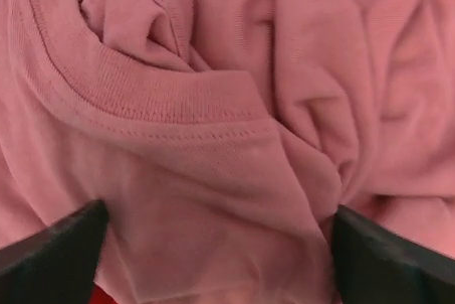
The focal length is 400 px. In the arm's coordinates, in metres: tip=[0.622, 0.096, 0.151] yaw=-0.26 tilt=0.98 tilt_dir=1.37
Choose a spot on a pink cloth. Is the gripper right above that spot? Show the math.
Pink cloth: at (230, 80)
Where the gripper would land: (219, 211)
Offset right in the image ≈ 0.006 m
Offset up in the image ≈ 0.040 m
Image right, in the arm's axes = (cos(yaw), sin(yaw)) = (cos(-0.26), sin(-0.26)) = (0.966, -0.257)
Image up, in the arm's axes = (-sin(yaw), cos(yaw)) = (0.257, 0.966)
Move = offset right × image right + offset up × image up = 0.006 × (0.966, -0.257) + 0.040 × (0.257, 0.966) = (0.016, 0.037) m
Goal = tip + move = (0.622, 0.096) + (0.016, 0.037) = (0.638, 0.133) m
Distance to move = √(0.016² + 0.037²) = 0.040 m
Lined up (within 0.02 m)? 0.040 ≥ 0.02, so no
